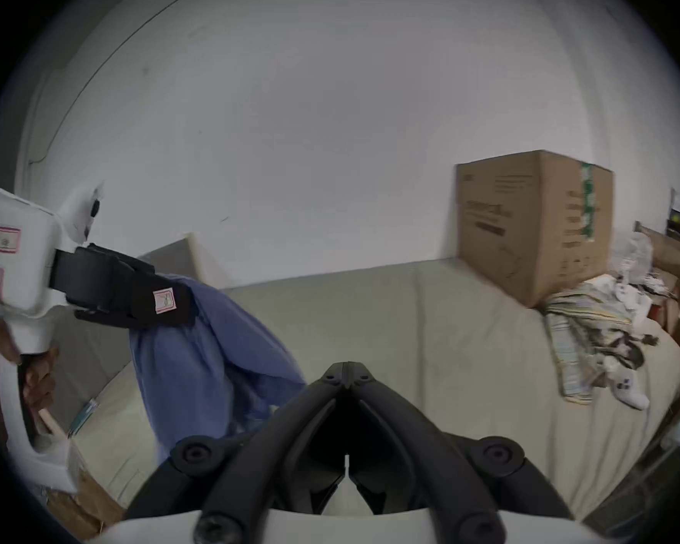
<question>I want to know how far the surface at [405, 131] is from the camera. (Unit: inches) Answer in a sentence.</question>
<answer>The surface at [405, 131] appears at a camera distance of 35.3 in.</answer>
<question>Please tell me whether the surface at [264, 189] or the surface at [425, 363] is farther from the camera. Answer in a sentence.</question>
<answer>Comparing the surface at [425, 363] and the surface at [264, 189], the more distant object is the surface at [264, 189].</answer>
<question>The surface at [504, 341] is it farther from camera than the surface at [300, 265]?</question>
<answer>no</answer>
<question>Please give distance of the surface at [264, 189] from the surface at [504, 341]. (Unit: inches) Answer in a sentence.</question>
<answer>A string stretched from the surface at [264, 189] to the surface at [504, 341] would measure 46.0 in.</answer>
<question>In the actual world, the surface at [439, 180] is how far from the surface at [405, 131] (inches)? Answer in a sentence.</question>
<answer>The surface at [405, 131] lies at a distance from the surface at [439, 180] of about 11.8 in.</answer>
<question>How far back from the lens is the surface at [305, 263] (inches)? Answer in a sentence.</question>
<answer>The distance from the camera to the surface at [305, 263] is 45.2 in.</answer>
